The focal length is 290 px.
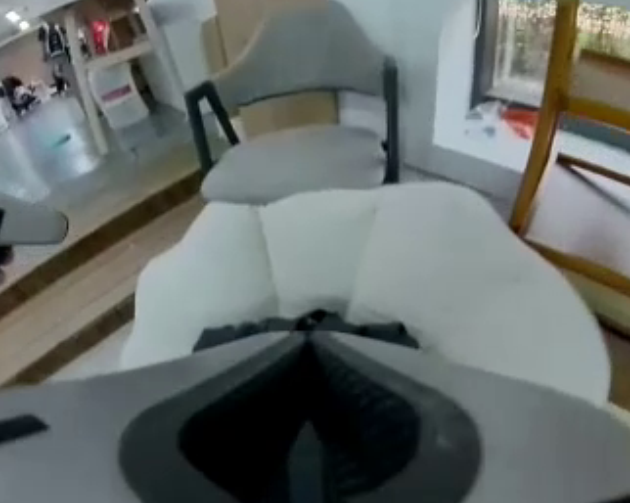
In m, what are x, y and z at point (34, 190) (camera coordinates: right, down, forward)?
(-1.353, -0.222, 1.061)

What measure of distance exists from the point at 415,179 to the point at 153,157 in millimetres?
1069

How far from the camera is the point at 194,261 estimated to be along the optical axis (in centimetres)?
58.6

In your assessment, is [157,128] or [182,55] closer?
[182,55]

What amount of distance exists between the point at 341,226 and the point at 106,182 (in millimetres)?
1084

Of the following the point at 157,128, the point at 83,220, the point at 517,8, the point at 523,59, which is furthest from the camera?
the point at 157,128

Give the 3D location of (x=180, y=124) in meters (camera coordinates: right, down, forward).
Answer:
(-0.681, -0.620, 1.296)

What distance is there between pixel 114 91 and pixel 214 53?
0.656 m

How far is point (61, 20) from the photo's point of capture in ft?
2.377

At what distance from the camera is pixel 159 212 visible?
107.7cm

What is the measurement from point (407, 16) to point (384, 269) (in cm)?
55.2

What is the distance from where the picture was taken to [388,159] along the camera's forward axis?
0.559 m

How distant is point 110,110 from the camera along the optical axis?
1.259 metres

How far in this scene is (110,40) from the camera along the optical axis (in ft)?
3.989

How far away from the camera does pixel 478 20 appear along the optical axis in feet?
1.784

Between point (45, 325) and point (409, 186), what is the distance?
127.0cm

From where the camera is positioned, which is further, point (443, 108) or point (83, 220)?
point (83, 220)

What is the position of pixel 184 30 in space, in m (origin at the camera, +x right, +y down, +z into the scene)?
(-0.577, -0.945, 0.979)

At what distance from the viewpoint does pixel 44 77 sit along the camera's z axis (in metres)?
2.529

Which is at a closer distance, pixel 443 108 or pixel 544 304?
pixel 544 304

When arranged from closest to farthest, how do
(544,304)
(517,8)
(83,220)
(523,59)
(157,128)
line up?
(544,304), (517,8), (523,59), (83,220), (157,128)

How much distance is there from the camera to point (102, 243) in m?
1.011

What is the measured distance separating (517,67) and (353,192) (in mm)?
628
